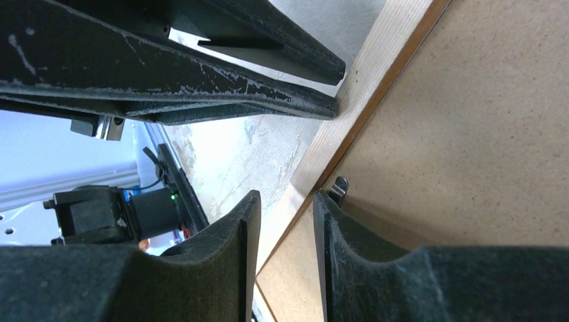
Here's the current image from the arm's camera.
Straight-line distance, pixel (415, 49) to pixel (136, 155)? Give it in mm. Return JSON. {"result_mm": 696}
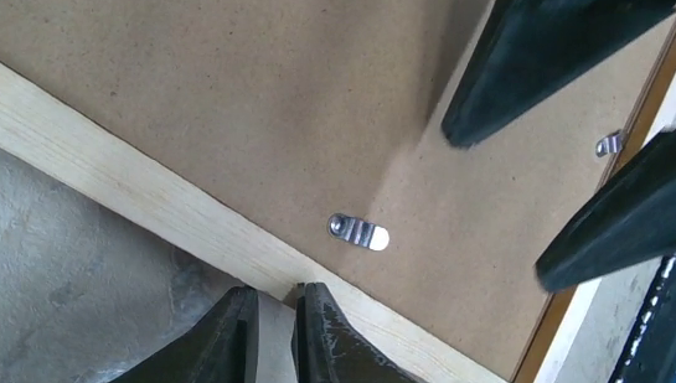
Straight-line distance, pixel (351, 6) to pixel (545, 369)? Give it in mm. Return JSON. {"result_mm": 166}
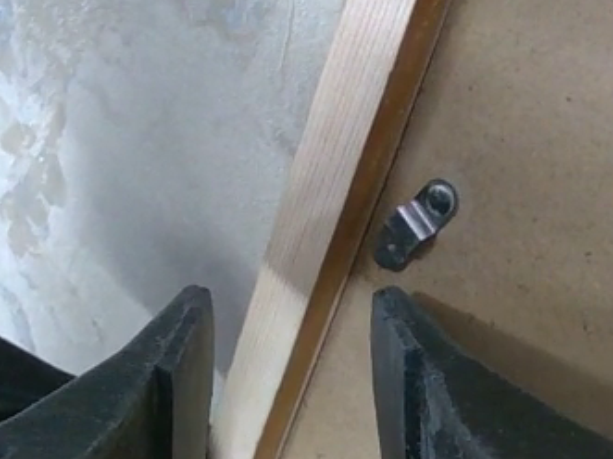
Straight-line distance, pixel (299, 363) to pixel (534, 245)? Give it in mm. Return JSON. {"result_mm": 59}
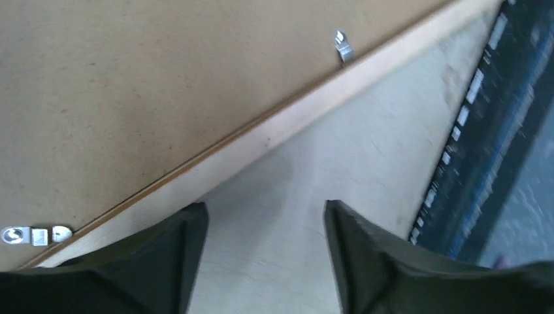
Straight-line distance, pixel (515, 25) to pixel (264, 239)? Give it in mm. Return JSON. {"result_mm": 250}
